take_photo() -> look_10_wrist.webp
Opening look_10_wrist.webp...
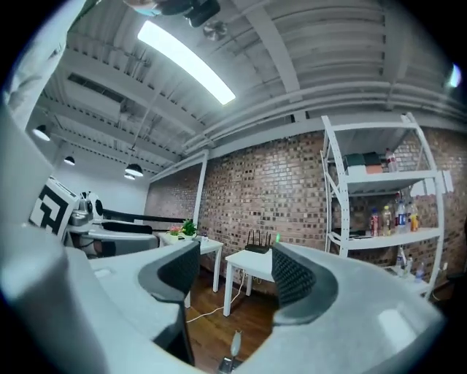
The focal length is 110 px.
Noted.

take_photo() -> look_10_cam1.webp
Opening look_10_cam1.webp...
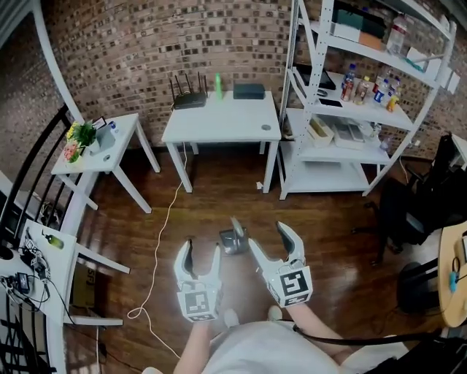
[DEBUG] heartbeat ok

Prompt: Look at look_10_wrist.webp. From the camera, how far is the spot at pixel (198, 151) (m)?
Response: 2.79 m.

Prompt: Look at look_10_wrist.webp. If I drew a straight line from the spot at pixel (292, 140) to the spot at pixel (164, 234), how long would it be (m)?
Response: 2.31 m.

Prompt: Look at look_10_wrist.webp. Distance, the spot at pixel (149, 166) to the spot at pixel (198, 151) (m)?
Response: 3.05 m.

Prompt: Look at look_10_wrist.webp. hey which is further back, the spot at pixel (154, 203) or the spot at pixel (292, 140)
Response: The spot at pixel (154, 203).

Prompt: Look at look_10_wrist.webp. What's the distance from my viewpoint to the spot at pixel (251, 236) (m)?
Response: 1.46 m.

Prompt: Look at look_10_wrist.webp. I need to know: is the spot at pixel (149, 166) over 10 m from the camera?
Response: No.

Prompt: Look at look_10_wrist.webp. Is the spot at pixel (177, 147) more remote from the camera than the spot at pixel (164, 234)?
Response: Yes.

